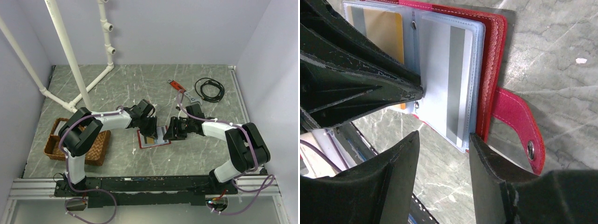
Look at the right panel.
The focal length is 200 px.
How far forward is the grey card at (445, 79), measured from the fingertips along where the gripper points?
2.7 centimeters
Which way, and how far, should the hand shift sideways to be centered on the grey card at (445, 79)?
right by 0.2 centimeters
